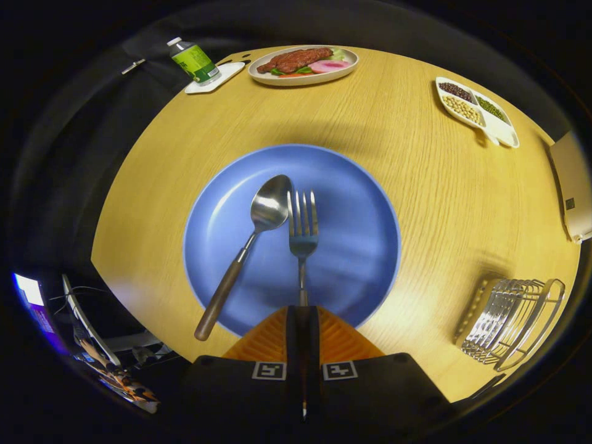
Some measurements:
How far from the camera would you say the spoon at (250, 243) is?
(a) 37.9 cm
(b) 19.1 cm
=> (b) 19.1 cm
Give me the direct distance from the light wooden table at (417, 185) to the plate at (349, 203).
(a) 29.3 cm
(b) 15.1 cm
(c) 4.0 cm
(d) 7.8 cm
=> (d) 7.8 cm
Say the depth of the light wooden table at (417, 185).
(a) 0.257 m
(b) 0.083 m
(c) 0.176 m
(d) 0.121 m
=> (c) 0.176 m
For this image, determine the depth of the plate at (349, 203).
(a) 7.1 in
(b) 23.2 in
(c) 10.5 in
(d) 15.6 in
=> (a) 7.1 in
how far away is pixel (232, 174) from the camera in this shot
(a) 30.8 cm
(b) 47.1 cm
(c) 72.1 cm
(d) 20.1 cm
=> (d) 20.1 cm
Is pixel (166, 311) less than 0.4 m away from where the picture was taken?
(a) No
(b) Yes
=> (b) Yes
